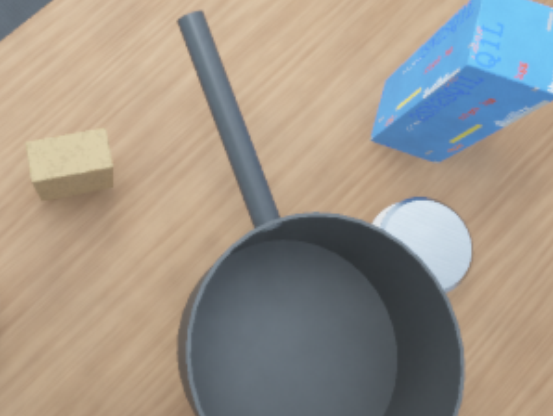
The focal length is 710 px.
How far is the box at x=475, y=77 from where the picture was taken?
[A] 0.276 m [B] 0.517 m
[B]
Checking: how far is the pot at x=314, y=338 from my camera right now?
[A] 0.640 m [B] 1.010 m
[A]
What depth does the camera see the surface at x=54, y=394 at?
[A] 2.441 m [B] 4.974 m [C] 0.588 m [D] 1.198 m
[C]
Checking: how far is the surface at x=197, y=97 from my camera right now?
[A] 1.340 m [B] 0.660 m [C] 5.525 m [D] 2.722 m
[B]
